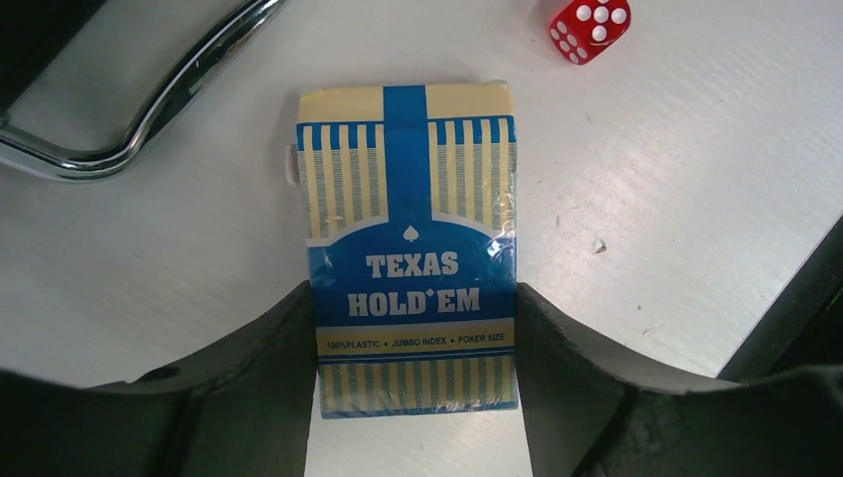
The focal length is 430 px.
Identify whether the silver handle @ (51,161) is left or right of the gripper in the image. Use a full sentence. Relative to my fingers, the silver handle @ (51,161) is on my left.
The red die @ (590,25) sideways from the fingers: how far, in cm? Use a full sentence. Seen from the wrist camera, the red die @ (590,25) is offset from the fingertips by 5.2 centimetres right.
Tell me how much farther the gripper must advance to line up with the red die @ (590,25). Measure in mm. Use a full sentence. Looking down the gripper's axis, the fingertips are behind the red die @ (590,25) by 49 millimetres.
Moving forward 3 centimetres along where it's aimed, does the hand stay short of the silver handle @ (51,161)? nope
